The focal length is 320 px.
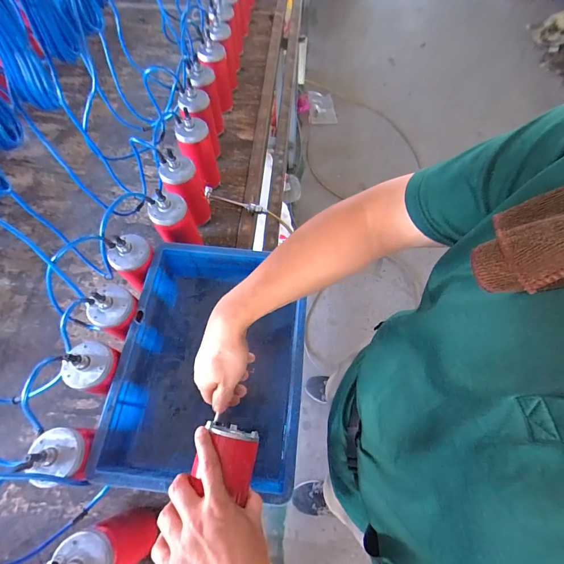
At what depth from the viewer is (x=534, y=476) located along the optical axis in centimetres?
19.2

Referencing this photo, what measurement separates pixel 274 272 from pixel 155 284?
307 mm

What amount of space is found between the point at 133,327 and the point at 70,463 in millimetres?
207

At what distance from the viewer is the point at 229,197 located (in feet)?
2.79

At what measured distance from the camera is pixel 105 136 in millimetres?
941

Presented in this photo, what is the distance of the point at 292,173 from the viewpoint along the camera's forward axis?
184.1cm

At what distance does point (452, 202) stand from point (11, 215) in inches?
38.65

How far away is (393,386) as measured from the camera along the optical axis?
0.37m

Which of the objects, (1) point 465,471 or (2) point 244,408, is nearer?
(1) point 465,471

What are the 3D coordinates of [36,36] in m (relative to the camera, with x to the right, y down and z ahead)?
(-0.411, -0.411, 0.535)

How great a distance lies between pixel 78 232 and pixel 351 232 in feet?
2.40

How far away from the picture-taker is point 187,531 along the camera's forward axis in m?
0.34

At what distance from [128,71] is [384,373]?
121.9 cm

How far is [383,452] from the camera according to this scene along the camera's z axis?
1.161 feet

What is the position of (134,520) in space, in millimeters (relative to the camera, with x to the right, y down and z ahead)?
(-239, 387, 519)

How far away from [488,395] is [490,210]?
0.15 m

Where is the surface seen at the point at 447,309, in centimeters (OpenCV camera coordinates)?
(14.5, 2.4, 28.1)

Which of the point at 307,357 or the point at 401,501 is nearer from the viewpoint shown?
the point at 401,501

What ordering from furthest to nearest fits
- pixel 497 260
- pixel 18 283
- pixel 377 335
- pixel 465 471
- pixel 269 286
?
pixel 18 283
pixel 377 335
pixel 269 286
pixel 465 471
pixel 497 260

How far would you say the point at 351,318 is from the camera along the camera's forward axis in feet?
5.01

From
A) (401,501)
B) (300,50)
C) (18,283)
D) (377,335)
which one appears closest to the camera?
(401,501)

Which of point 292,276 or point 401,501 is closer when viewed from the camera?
point 401,501

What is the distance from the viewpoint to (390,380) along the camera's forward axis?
0.38 m
